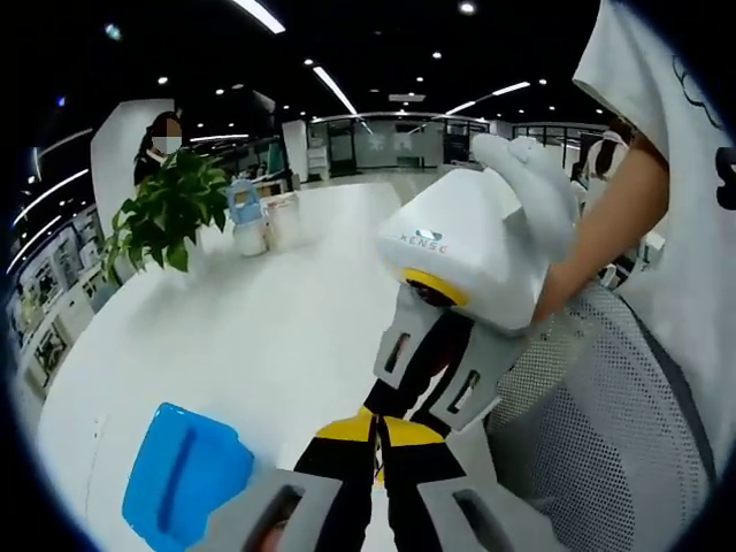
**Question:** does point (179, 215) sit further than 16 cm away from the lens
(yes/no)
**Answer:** Yes

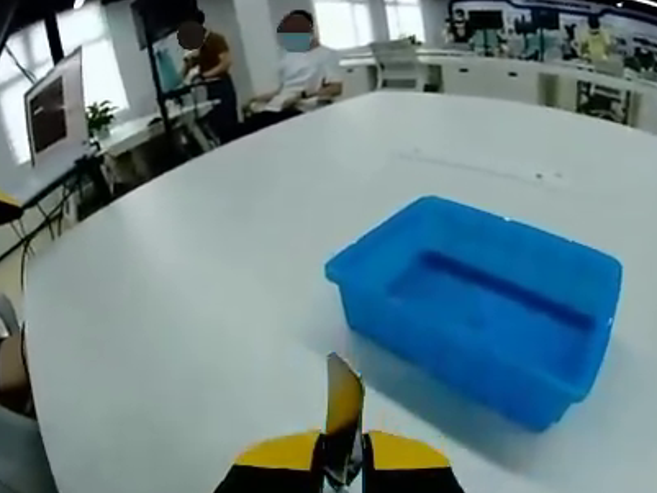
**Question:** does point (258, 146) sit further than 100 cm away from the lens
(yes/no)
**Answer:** No

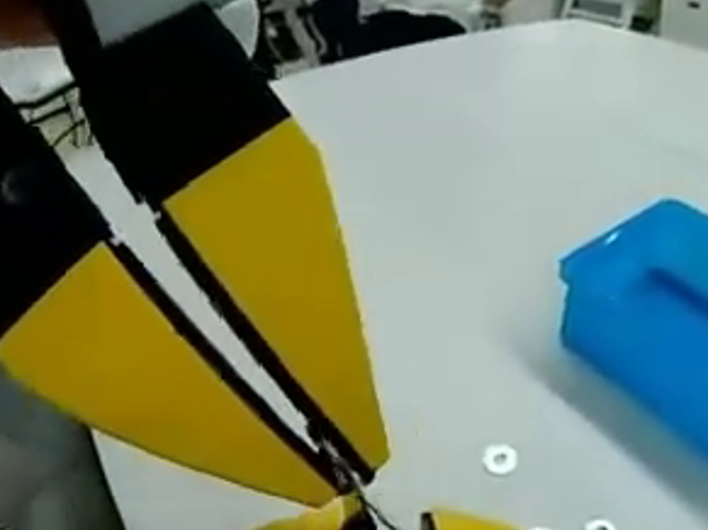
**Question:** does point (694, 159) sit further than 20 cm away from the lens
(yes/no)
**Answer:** Yes

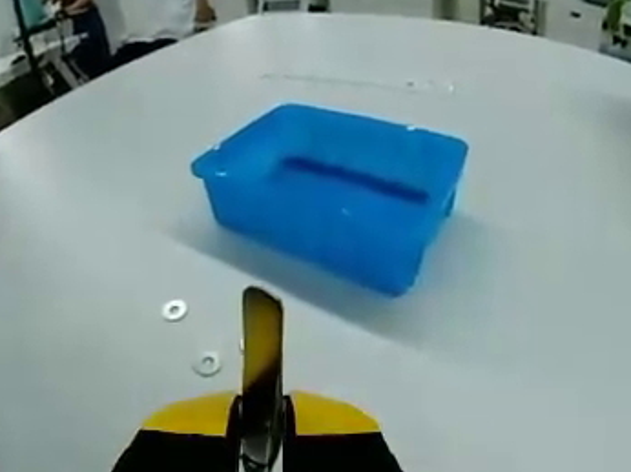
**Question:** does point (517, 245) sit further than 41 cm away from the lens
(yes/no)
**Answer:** No

